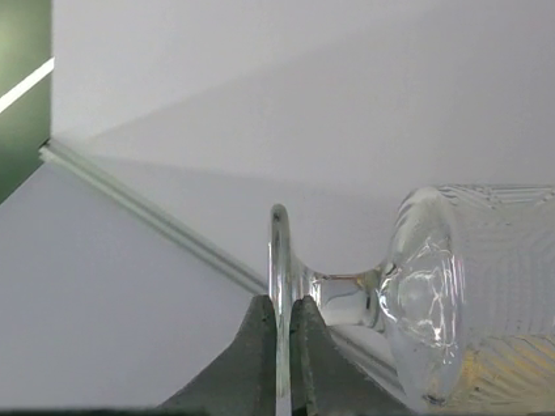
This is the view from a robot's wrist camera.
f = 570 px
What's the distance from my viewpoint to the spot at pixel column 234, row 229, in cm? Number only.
98.7
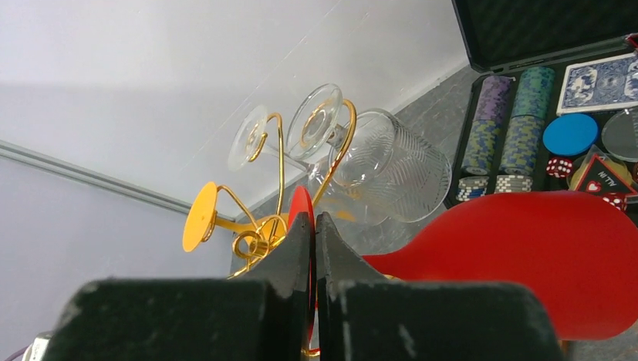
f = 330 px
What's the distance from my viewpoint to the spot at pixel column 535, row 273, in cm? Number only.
15.9
